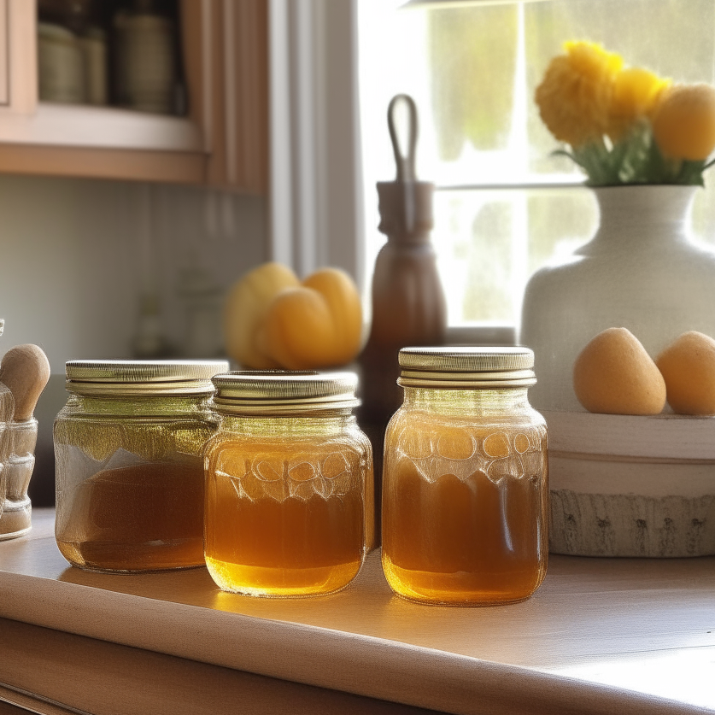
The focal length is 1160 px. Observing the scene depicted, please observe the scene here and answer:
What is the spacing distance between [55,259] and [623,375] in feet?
3.62

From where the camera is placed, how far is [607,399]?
87cm

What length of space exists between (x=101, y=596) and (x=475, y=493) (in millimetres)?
247

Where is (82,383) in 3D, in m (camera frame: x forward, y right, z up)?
(0.84, -0.20, -0.02)

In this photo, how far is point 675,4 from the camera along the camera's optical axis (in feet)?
4.29

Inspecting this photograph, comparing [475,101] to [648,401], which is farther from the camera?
[475,101]

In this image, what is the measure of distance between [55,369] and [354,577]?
0.97 m

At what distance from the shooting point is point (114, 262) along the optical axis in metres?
1.81

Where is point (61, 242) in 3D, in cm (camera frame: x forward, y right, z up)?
(174, -44, 17)

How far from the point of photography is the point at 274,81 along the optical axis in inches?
64.6

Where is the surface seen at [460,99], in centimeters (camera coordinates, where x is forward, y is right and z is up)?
(150, 13, 33)

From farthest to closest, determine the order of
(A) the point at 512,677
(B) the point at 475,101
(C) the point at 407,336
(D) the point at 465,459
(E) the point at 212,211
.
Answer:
(E) the point at 212,211 > (B) the point at 475,101 > (C) the point at 407,336 > (D) the point at 465,459 > (A) the point at 512,677

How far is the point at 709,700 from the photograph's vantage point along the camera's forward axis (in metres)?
0.53

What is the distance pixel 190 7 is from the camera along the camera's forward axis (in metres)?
1.62

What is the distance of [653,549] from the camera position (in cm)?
91

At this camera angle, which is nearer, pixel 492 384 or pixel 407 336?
pixel 492 384

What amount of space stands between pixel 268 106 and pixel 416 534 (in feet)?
3.36

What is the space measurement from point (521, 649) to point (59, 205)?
1.28 meters

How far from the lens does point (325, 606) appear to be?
0.75 meters

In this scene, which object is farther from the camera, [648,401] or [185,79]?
[185,79]

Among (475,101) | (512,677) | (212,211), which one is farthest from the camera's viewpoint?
(212,211)

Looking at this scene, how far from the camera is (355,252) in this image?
1614 millimetres

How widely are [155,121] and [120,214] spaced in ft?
1.03
